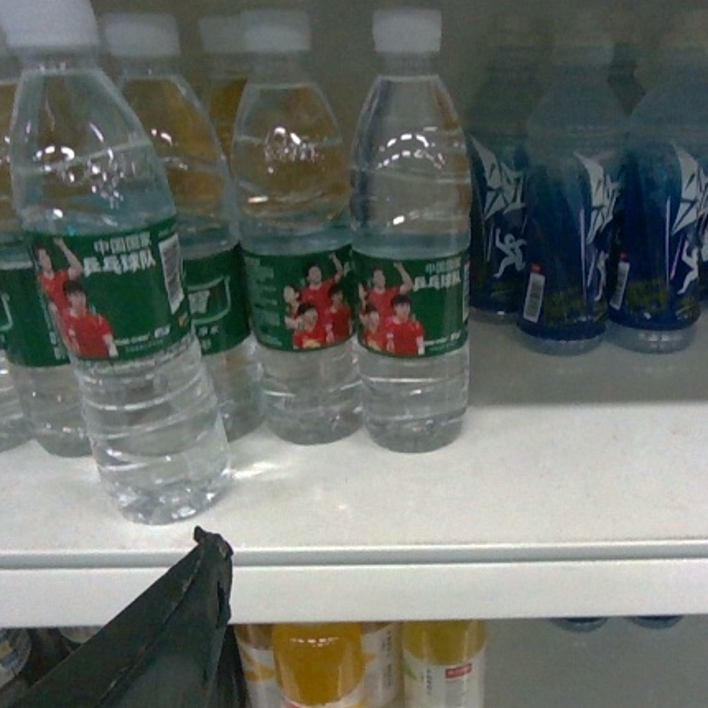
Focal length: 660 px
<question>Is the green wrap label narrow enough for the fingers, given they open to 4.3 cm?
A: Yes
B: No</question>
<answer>B: No</answer>
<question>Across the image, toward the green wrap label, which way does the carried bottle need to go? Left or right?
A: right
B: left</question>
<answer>A: right</answer>
